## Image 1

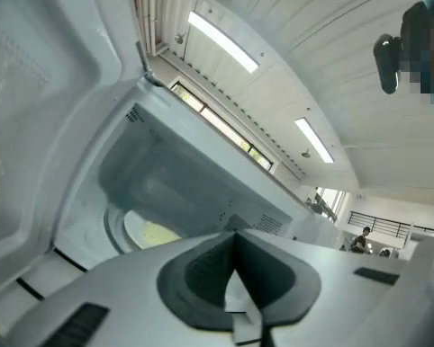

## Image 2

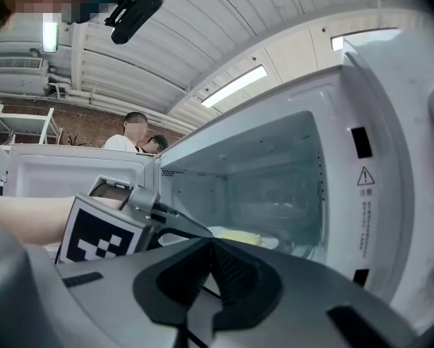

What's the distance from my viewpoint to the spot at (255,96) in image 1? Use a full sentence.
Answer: The spot at (255,96) in image 1 has a depth from the camera of 2.27 meters.
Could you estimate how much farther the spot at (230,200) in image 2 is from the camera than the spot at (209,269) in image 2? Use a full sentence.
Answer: Measured from the camera, the spot at (230,200) in image 2 sits behind the spot at (209,269) in image 2 by 0.32 meters.
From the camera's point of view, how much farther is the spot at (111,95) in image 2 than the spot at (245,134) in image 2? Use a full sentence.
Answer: The spot at (111,95) in image 2 sits deeper in the scene than the spot at (245,134) in image 2, by 1.51 meters.
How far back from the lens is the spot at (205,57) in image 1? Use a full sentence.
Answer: The camera depth at the spot at (205,57) in image 1 is 2.03 meters.
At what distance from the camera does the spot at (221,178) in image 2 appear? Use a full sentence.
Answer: The camera's distance to the spot at (221,178) in image 2 comes out to 0.40 meters.
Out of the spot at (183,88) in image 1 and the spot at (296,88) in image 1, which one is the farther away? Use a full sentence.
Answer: Between the spot at (183,88) in image 1 and the spot at (296,88) in image 1, the object deeper in the scene is the spot at (183,88) in image 1.
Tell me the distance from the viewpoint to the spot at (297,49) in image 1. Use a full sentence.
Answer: Measured from the camera, the spot at (297,49) in image 1 is 1.05 meters away.
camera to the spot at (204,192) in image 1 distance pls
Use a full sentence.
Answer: The spot at (204,192) in image 1 is at a depth of 0.40 meters.
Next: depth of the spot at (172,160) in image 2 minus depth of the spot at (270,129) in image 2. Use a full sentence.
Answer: The additional distance from the camera to the spot at (172,160) in image 2, beyond the spot at (270,129) in image 2, is 0.10 meters.
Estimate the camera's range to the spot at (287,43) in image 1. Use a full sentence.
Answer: From where the picture was taken, the spot at (287,43) in image 1 is about 1.07 meters away.
